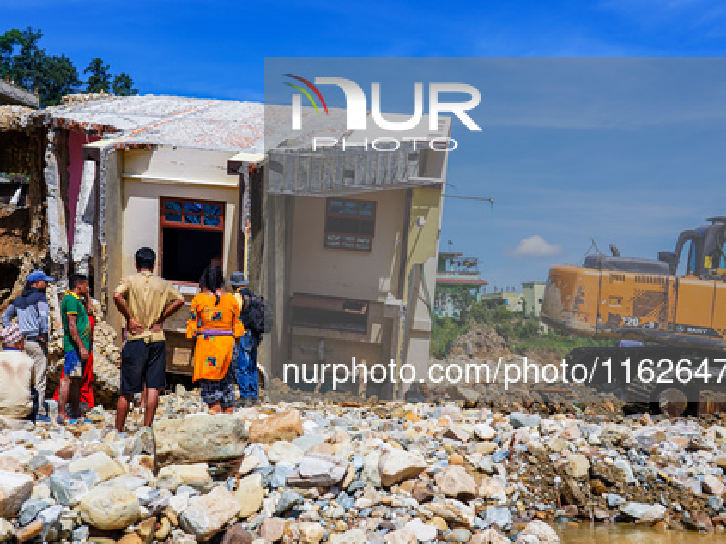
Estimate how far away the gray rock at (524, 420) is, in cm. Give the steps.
Edges: (508, 419), (540, 419)
True size ~ 32.8 cm
Size in the image = 540 - 508 = 32 px
Focal length ~ 740 px
Distance = focal length * true size / size in the image = 740 * 32.8 / 32 = 758.5 cm
